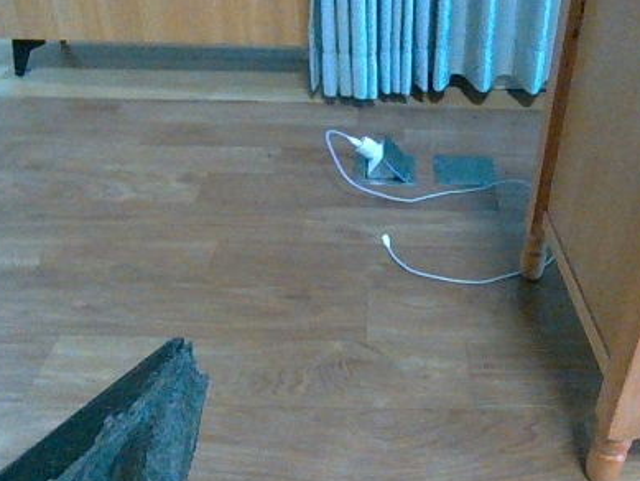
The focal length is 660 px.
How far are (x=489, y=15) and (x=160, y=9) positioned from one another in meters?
0.727

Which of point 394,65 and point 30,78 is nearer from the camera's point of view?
point 394,65

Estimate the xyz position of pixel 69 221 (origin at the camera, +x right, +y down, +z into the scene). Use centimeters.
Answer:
(-40.3, -3.1, 111.9)

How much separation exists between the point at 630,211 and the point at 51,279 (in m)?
0.804

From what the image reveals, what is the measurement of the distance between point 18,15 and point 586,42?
51.93 inches

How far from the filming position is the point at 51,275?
1010mm

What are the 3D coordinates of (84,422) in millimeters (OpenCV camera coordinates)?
(-27, 21, 81)

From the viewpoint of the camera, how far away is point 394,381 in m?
0.811

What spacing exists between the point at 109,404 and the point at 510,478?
0.681 metres

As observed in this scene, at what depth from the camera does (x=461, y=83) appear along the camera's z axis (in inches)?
61.44

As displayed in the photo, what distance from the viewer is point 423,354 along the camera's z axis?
33.31 inches

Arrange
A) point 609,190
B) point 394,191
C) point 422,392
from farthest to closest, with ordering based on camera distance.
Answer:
point 394,191 > point 422,392 > point 609,190

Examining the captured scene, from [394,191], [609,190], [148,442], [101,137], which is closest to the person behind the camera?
[148,442]

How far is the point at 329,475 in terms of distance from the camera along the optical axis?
0.702 metres

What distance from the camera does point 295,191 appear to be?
1.174 m

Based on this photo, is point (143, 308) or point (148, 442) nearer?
point (148, 442)

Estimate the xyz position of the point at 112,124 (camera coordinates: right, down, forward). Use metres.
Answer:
(-0.423, -0.240, 1.409)

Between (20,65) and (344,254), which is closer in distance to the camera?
(344,254)

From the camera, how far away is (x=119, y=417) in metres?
0.081

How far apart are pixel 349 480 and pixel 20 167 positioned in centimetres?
89.4

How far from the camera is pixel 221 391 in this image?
81.2cm

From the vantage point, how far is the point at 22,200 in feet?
3.849

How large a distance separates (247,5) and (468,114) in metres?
0.545
